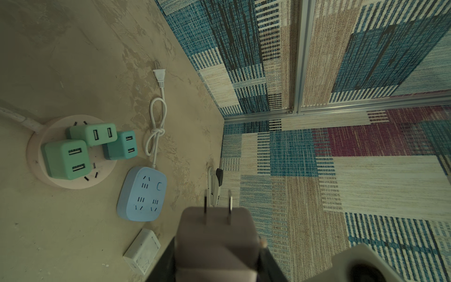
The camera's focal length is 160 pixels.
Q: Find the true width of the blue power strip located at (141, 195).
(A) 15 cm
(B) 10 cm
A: B
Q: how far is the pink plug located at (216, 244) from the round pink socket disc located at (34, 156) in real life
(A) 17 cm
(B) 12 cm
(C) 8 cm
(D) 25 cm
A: D
